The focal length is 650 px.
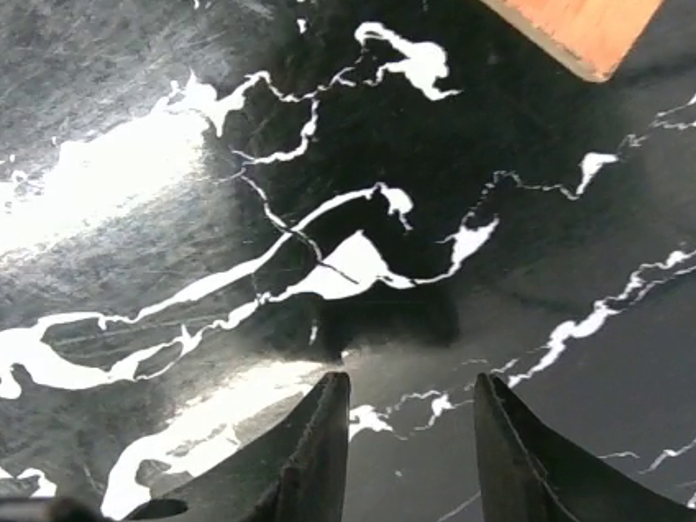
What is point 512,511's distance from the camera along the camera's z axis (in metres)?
0.086

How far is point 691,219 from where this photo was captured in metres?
0.154

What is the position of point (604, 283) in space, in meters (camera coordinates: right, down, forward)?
(0.066, 0.006, 0.158)

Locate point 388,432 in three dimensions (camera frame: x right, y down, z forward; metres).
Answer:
(0.011, 0.046, 0.169)

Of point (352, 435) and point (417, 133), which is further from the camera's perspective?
point (352, 435)

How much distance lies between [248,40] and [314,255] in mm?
47

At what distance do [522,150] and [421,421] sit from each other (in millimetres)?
75

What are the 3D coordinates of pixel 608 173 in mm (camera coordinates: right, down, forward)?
(62, -21, 148)

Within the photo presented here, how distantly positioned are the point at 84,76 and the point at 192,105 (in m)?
0.021

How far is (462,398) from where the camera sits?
16.7 centimetres

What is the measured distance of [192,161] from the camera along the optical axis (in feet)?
0.467

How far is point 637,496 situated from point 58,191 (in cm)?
12.6

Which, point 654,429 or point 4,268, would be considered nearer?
point 4,268

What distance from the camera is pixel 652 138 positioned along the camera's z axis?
146 mm

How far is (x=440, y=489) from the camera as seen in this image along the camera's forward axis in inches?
6.95

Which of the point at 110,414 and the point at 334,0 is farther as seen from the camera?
the point at 110,414

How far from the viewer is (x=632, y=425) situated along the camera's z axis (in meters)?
0.174

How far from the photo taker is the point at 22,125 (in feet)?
0.453

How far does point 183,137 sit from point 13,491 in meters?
0.098

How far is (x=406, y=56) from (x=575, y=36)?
0.035 meters

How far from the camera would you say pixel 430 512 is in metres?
0.179
